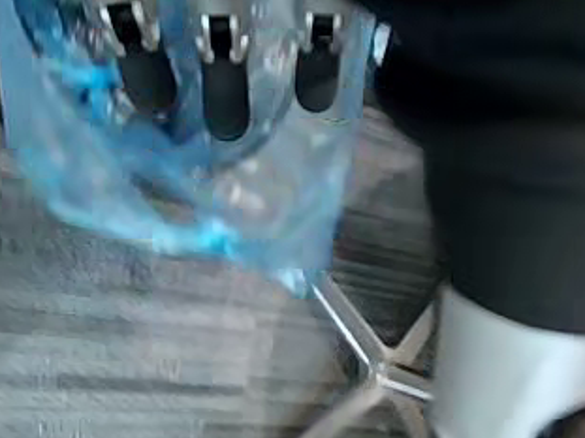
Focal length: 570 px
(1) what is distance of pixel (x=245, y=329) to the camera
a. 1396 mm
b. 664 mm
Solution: b
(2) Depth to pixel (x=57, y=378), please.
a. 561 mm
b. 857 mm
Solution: a
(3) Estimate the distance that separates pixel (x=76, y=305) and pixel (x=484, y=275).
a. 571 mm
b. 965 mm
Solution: a
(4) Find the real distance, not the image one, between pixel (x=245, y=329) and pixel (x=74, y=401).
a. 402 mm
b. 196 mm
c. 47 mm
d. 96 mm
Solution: b
